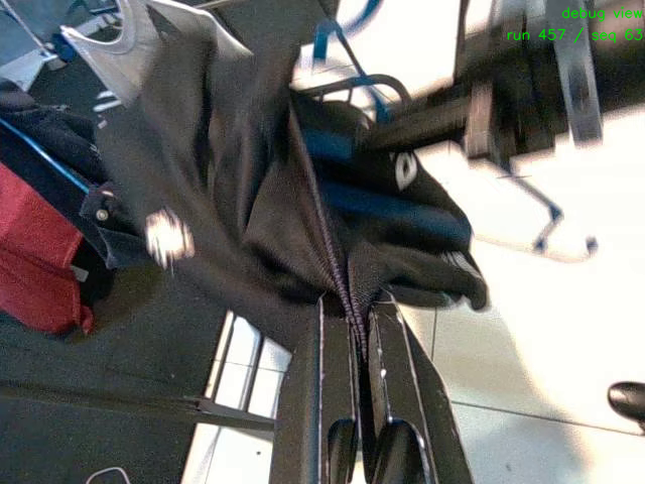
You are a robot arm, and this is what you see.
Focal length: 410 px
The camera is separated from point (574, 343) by 79.2 cm.
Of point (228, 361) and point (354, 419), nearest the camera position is point (354, 419).
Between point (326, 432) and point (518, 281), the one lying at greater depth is point (518, 281).
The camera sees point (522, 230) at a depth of 93.4 cm.
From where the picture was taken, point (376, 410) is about 6.7 cm away.
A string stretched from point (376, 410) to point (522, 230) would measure 97.7 cm.
